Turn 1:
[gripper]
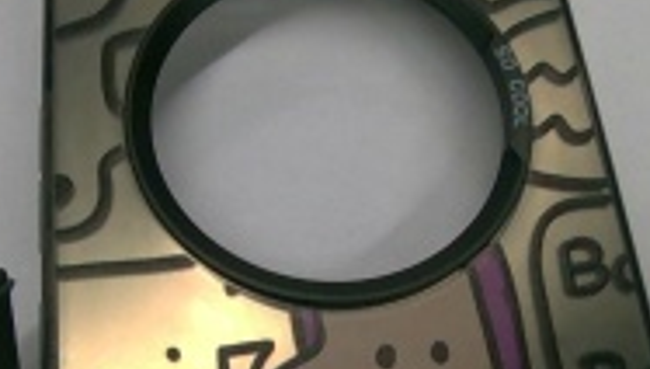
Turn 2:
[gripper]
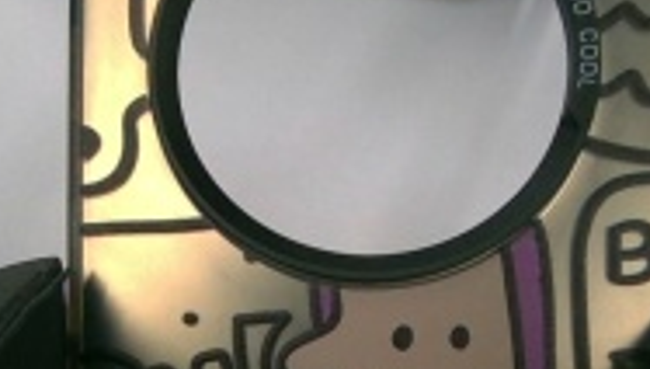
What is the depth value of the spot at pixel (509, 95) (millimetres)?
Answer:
around 278 mm
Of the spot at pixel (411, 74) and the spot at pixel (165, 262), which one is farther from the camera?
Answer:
the spot at pixel (411, 74)
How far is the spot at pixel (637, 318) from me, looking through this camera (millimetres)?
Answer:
around 82 mm
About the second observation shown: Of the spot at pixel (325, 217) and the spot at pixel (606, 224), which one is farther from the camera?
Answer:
the spot at pixel (325, 217)
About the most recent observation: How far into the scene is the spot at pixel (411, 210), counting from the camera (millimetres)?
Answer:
around 246 mm
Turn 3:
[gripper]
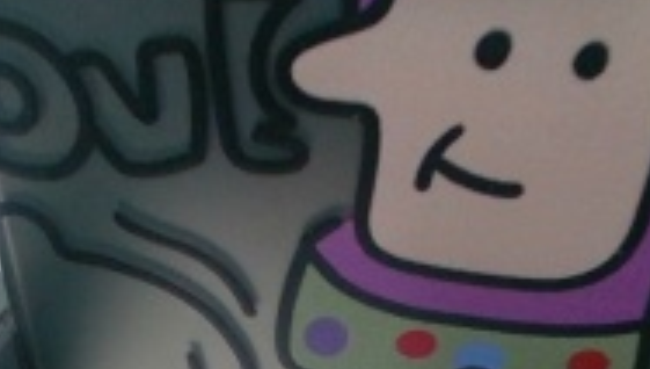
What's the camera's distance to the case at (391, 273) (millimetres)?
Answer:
around 60 mm
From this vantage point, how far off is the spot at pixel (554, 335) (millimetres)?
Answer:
around 62 mm
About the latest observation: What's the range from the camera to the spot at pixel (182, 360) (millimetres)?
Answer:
around 67 mm
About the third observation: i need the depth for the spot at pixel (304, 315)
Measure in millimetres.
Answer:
around 63 mm
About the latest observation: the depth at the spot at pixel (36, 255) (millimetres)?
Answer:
around 63 mm
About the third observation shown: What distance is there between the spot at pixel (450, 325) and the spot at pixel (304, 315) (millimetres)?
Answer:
around 12 mm
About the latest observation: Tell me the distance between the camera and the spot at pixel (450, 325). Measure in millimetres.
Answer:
around 62 mm
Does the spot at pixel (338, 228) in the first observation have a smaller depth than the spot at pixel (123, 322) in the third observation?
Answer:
no
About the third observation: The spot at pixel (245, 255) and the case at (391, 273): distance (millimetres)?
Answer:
around 12 mm
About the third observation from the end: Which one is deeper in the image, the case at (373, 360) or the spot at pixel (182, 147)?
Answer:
the spot at pixel (182, 147)
